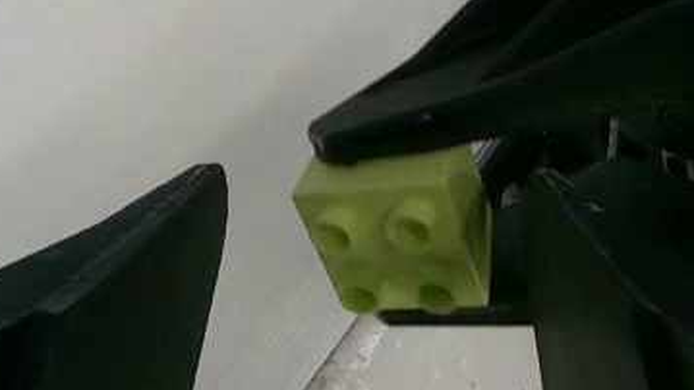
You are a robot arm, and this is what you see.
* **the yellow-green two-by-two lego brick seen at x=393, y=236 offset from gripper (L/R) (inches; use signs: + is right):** +0.2
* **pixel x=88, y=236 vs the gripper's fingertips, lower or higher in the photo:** lower
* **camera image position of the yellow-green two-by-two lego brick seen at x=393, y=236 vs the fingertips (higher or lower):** lower
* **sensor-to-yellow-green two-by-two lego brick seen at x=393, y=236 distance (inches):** 5.4
